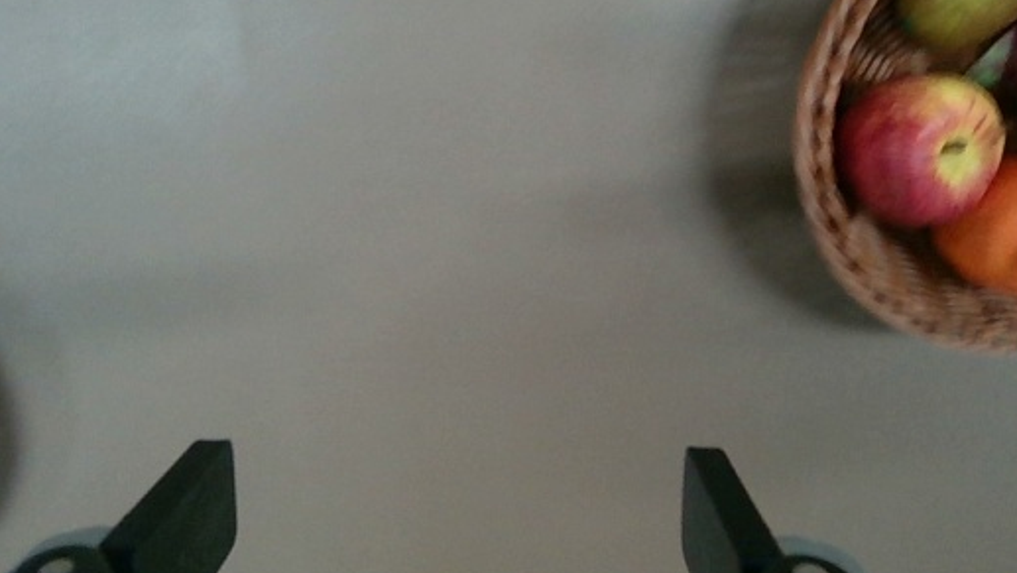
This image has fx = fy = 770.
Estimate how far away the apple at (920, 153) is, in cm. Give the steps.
Real span ~ 7.1 cm
Edge pixels: (920, 75), (920, 227)
Span in pixels = 227 - 75 = 152 px
Depth = focal length * real span / span in pixels = 770 * 7.1 / 152 = 36.0 cm
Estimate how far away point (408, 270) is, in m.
0.43
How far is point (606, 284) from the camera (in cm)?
43.4
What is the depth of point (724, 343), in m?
0.45
